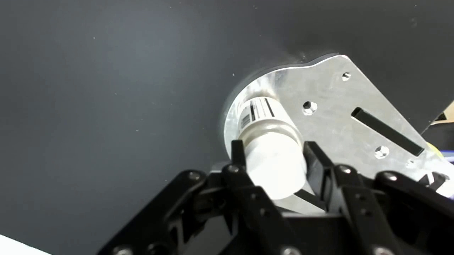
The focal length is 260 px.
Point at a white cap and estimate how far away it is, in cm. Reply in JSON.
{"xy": [276, 165], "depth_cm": 15.3}
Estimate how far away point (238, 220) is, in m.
0.10
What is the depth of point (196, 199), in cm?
11.0
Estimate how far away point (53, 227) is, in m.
0.37
